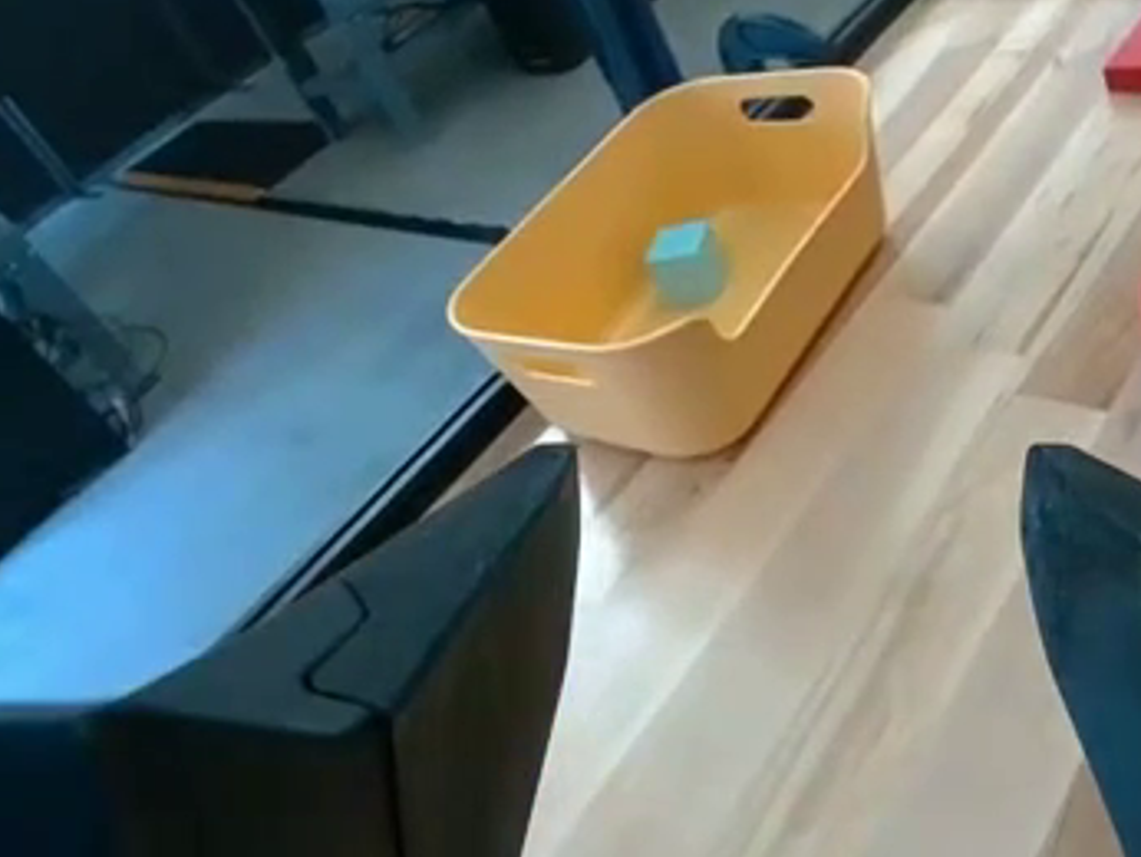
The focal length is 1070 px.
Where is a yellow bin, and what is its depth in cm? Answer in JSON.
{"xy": [727, 354], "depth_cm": 42.9}
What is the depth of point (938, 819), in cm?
30.0
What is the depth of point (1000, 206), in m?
0.517
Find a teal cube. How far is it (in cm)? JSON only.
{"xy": [684, 258], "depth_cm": 53.5}
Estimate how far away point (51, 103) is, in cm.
400.6
